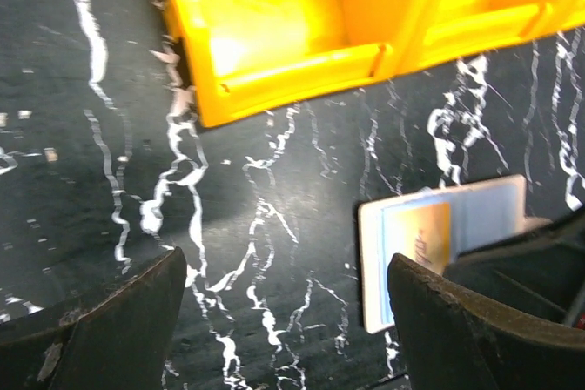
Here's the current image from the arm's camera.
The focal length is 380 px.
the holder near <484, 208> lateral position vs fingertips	right: 16.2cm
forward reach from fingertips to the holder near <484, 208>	11.6cm
